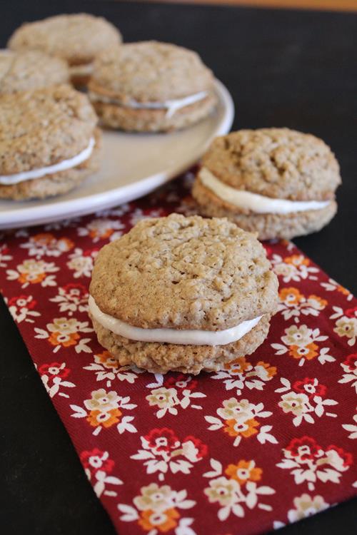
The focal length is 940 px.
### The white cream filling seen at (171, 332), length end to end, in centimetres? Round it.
Around 6cm long.

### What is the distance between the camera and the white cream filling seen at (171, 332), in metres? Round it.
0.36m.

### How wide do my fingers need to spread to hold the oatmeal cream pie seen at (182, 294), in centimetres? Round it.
Close to 7cm.

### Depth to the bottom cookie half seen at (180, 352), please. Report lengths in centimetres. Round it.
The camera is 36cm from the bottom cookie half seen at (180, 352).

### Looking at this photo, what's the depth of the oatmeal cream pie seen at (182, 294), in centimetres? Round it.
It's about 36cm away.

